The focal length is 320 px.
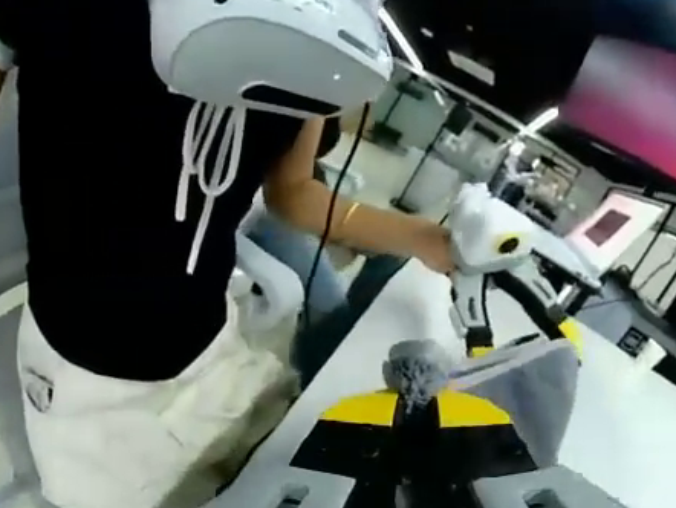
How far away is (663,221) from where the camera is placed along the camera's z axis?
308.1cm

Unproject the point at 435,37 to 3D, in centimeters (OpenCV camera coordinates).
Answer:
(131.8, -329.7, 395.9)

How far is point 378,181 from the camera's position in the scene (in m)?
4.649

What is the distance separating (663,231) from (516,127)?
3.381 m

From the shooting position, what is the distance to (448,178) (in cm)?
389.9

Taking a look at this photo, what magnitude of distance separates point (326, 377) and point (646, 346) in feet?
2.984

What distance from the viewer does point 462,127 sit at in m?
3.428

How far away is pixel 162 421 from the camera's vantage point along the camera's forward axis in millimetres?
275

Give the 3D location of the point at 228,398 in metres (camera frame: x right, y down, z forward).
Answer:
(-0.138, 0.171, 0.349)

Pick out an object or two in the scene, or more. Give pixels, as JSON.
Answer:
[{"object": "table", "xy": [663, 465]}]

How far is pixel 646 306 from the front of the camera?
1793mm

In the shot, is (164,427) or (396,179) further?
(396,179)

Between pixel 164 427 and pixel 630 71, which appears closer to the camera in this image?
pixel 164 427

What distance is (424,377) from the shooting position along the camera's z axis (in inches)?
4.38

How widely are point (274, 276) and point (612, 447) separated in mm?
565

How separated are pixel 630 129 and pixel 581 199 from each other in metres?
5.974

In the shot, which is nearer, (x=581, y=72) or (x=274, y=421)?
(x=274, y=421)

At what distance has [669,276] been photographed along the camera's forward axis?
8.446 feet
